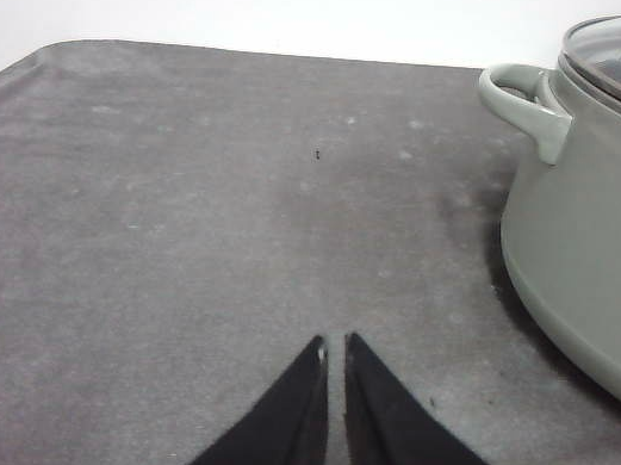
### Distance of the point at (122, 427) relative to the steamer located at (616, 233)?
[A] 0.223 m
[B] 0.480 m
A

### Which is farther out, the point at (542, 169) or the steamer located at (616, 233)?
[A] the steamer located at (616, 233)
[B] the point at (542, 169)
B

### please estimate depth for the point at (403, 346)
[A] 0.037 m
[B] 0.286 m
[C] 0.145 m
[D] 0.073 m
B

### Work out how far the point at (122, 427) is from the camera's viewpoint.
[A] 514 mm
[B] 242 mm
B

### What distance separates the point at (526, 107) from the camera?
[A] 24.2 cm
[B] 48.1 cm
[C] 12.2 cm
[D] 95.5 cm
A

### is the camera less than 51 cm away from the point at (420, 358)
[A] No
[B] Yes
B

